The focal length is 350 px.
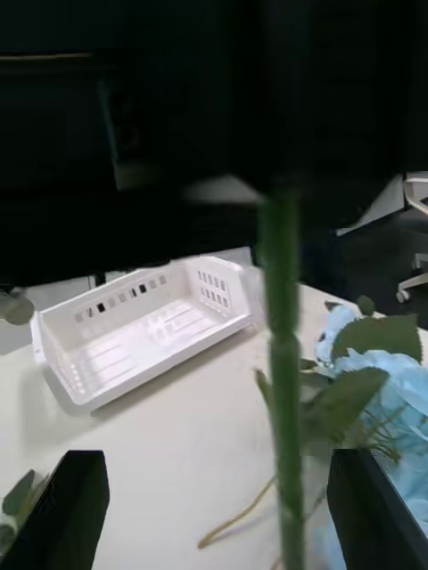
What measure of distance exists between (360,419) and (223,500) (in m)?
0.17

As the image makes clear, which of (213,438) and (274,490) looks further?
(213,438)

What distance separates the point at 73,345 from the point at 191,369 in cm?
30.1

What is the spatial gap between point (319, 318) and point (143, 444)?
0.36 meters

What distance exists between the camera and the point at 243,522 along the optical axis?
34.0 centimetres

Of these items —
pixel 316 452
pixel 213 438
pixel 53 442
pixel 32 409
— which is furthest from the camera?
pixel 32 409

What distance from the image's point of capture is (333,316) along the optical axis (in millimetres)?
425

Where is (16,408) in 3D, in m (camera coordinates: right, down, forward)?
(-0.345, 0.219, 0.621)

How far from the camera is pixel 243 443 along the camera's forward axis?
425 millimetres

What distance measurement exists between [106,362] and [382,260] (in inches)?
88.46

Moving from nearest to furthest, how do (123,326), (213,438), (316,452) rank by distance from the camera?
(316,452), (213,438), (123,326)

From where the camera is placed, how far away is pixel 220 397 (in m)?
0.51

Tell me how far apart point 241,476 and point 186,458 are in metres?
0.07

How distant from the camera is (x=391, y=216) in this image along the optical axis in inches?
121.07

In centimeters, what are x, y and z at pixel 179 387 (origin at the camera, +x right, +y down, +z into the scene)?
(-4.7, 16.1, 55.5)

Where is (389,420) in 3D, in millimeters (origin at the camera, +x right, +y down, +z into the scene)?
(157, 118, 304)

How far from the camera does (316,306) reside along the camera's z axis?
2.191 ft

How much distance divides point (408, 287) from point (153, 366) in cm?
180.1

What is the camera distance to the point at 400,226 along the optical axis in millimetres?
1805

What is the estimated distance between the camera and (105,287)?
75.8 cm

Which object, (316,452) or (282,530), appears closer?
(282,530)

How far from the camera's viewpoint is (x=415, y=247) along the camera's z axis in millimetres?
2451

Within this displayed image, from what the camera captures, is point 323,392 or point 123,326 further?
point 123,326
